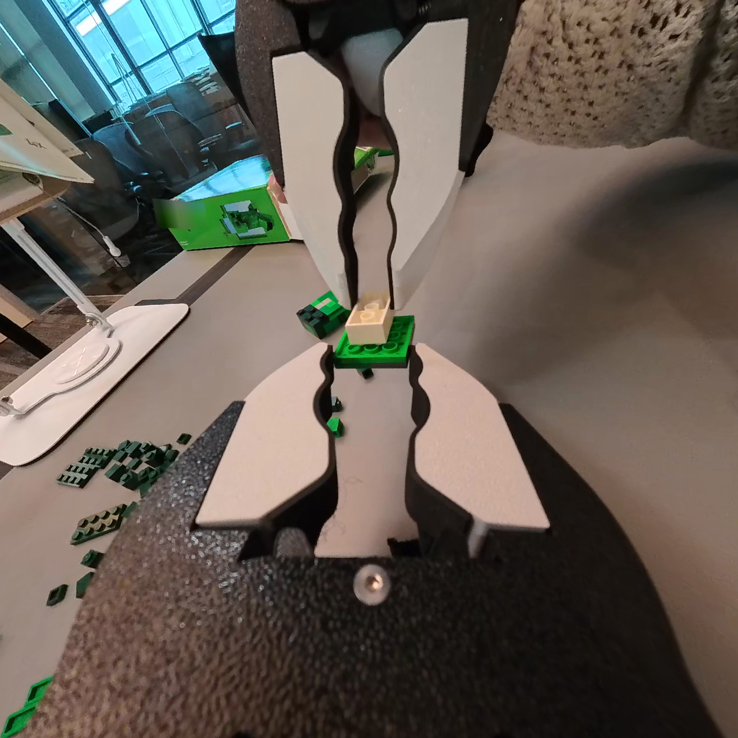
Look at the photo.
- In this picture, how far from the camera is the point at column 53, row 294 (cm)? Format: JSON
- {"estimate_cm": 301.1}
- How far does the point at column 563, row 430 sit from the green box located at column 231, row 217 (cm)? Format: JSON
- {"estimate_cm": 49.9}
- Depth to the point at column 563, row 430, please. Report lengths in cm. Format: JSON
- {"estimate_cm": 16.3}
- What's the camera's distance to the desk located at column 559, row 359 (cm)? Format: JSON
- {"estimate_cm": 19.3}
- Where along the depth axis is the bright green plate located at column 374, row 350, counting from the camera (cm)? Format: JSON
- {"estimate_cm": 13.0}
